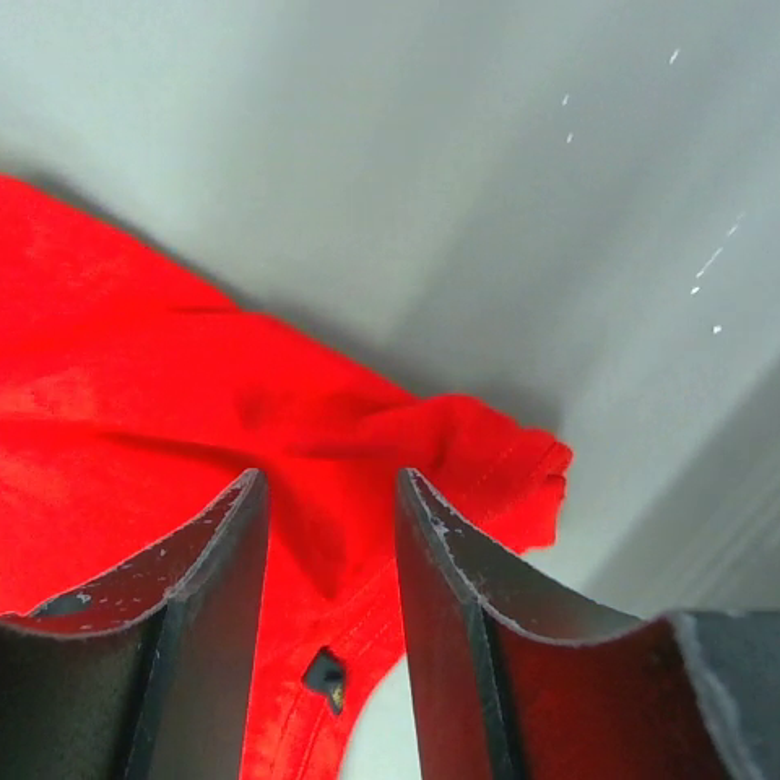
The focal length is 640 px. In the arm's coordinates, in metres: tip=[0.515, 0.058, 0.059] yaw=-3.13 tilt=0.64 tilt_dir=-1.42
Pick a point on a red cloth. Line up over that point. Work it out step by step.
Red cloth: at (47, 394)
Where the gripper would land: (341, 446)
Offset right in the image: about -0.080 m
Offset up in the image: about 0.014 m
Image right, in the arm's axes = (cos(yaw), sin(yaw)) = (cos(-3.13), sin(-3.13)) = (-1.000, -0.012)
Image up, in the arm's axes = (-sin(yaw), cos(yaw)) = (0.012, -1.000)
Move = offset right * image right + offset up * image up = -0.080 * (-1.000, -0.012) + 0.014 * (0.012, -1.000) = (0.080, -0.013) m
Target = tip + move = (0.515, 0.058) + (0.080, -0.013) = (0.595, 0.045) m
Distance to move = sqrt(0.080^2 + (-0.013)^2) = 0.081 m
Lined up before moving (within 0.02 m)? 0.081 >= 0.02, so no
